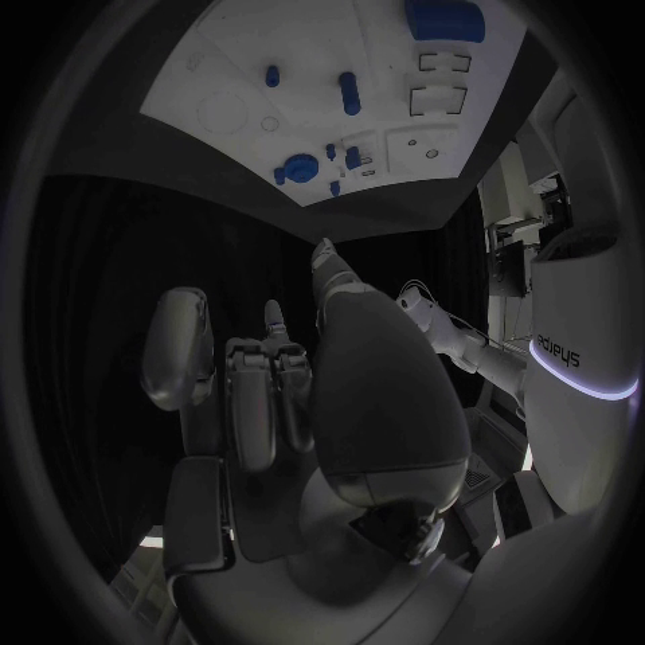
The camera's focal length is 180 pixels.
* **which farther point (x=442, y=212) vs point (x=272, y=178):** point (x=442, y=212)
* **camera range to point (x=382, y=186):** 0.353 m
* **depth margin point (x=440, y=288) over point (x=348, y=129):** 0.940 m
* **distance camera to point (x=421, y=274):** 1.098 m
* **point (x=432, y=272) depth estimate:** 1.145 m
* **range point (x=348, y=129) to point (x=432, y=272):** 1.231 m
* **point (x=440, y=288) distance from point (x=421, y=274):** 0.206 m
